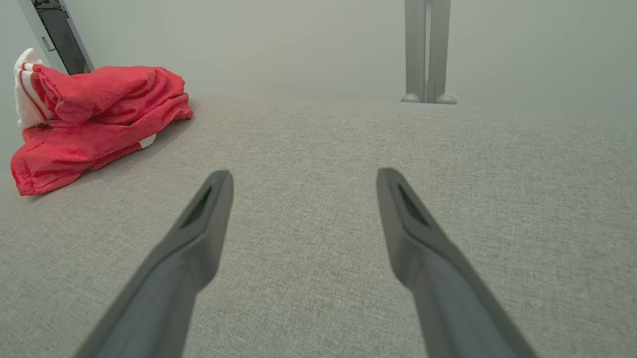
So how far away from us is the point at (555, 343) in this picture?
About 189mm.
How far does the camera sit from the garment at (98, 120)?
About 373mm.
Of the point at (60, 228) and the point at (600, 12), which lies nearer to the camera?
The point at (60, 228).
I need the depth offset of the point at (124, 46) relative to the point at (152, 108), please.
About 556mm.
